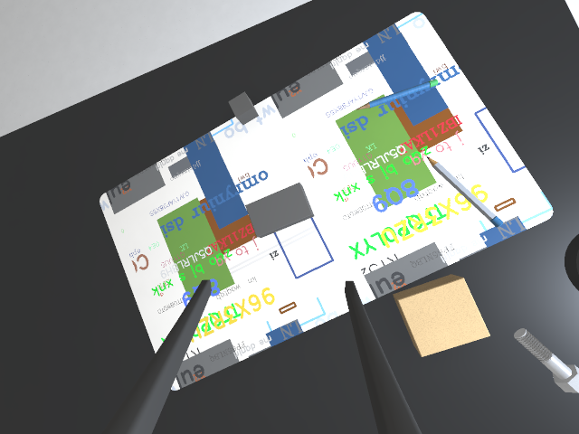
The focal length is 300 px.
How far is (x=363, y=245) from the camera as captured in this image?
400 mm

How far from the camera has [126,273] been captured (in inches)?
18.31

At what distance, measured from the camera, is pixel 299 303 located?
409 millimetres

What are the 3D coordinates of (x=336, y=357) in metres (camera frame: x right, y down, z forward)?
(0.060, 0.183, 0.396)

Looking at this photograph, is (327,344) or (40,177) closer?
(327,344)

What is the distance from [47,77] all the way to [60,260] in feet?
5.786

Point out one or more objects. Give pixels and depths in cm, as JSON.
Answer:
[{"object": "block", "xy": [280, 211], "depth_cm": 40.1}, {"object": "pencil", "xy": [466, 193], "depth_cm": 37.3}, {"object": "bolt", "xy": [547, 358], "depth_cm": 33.4}, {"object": "pen", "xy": [400, 94], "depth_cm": 40.2}, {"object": "box", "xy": [441, 315], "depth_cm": 33.6}, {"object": "cube", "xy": [243, 108], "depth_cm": 42.3}]

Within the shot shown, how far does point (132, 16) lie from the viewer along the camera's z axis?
5.314 feet

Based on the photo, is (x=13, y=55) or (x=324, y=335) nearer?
(x=324, y=335)

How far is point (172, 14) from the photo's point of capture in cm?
157.1

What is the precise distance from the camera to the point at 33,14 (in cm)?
176.0

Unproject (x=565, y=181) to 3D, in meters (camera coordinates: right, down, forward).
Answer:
(0.330, -0.043, 0.364)

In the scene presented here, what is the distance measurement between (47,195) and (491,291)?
677mm

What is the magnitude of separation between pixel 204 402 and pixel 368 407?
0.222 m

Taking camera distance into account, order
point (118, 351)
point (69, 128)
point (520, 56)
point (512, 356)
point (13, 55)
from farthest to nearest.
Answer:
point (13, 55) > point (69, 128) > point (118, 351) > point (520, 56) > point (512, 356)

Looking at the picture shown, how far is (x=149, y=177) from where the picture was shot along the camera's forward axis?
473 millimetres

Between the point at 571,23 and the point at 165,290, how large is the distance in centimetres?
64.2

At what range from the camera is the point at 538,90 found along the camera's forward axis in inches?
14.91
